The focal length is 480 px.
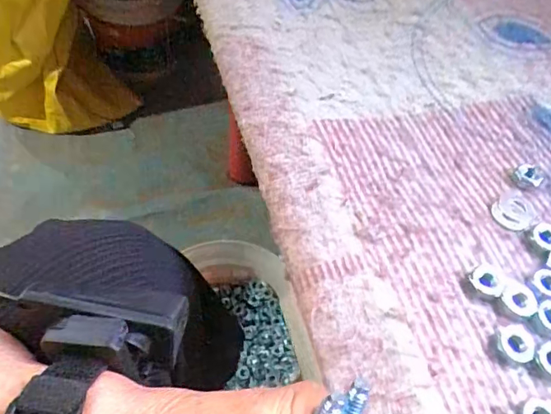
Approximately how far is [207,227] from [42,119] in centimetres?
36.9

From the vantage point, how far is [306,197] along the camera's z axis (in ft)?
0.85

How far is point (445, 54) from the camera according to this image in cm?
35.3

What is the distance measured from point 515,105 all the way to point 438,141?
0.07m

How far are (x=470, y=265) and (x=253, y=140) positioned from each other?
14.0cm

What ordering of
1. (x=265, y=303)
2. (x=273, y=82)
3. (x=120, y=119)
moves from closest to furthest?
1. (x=273, y=82)
2. (x=265, y=303)
3. (x=120, y=119)

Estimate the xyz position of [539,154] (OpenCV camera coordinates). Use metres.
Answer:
(0.167, -0.033, 0.305)

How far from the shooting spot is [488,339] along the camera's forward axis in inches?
9.02

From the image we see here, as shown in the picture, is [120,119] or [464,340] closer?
[464,340]

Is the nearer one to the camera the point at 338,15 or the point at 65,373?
the point at 65,373

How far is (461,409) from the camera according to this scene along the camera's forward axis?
0.21m

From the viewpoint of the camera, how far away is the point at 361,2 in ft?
1.25

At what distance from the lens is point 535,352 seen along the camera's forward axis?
0.22 metres

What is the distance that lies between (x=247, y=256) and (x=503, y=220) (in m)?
0.39

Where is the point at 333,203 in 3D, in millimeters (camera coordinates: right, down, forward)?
(31, -2, 257)

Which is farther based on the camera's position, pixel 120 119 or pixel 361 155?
pixel 120 119

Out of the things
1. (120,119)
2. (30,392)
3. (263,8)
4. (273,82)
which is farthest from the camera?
(120,119)

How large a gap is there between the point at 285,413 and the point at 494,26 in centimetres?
33.6

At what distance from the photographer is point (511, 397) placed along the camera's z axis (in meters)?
0.21

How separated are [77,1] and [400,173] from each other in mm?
684

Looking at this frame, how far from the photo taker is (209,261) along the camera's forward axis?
0.62m

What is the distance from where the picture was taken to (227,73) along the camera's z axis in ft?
1.04

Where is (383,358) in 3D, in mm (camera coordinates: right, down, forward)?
(48, 68, 215)
